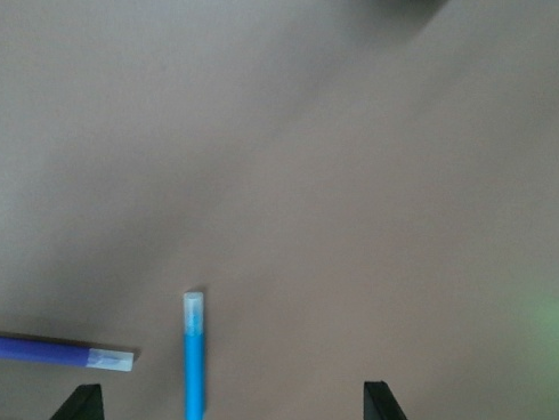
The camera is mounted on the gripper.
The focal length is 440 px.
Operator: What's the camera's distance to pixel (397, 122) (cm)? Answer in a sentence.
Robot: The camera is 35.8 cm from pixel (397, 122).
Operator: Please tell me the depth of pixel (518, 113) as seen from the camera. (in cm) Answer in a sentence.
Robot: Its depth is about 38.4 cm.
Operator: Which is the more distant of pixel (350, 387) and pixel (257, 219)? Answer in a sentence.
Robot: Pixel (350, 387) lies farther out.
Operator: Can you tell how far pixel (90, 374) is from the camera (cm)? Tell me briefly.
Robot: Somewhere near 35.9 cm.
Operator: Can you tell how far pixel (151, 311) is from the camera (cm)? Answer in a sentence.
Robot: It's about 35.6 cm away.
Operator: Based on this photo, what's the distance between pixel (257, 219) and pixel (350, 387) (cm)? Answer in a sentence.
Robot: That's roughly 20.8 cm.
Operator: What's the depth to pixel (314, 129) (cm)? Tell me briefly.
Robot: 34.3 cm from the camera.
